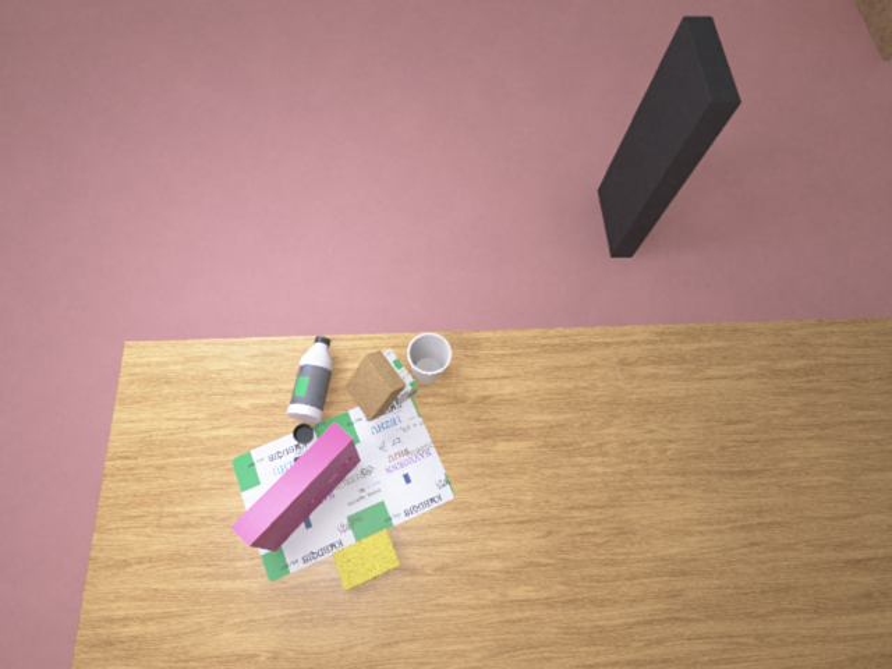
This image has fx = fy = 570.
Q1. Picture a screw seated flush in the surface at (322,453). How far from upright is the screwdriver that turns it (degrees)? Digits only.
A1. 0

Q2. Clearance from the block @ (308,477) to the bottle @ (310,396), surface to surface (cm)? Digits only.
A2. 6.0

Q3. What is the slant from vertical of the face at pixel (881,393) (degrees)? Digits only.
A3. 90

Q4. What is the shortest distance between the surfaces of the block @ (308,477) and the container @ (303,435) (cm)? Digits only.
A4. 5.1

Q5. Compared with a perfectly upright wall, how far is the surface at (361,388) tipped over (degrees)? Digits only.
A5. 31

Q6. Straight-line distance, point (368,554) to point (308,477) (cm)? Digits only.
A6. 19.2

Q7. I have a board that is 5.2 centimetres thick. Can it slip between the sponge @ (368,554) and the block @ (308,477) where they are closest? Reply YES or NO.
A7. YES.

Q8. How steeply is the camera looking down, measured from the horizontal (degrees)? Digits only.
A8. 67

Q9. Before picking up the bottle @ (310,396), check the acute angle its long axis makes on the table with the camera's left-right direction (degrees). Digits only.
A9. 82

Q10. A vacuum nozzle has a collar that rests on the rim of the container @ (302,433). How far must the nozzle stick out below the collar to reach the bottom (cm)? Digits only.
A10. 1.8

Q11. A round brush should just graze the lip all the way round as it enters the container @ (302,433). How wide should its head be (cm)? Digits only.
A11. 3.4

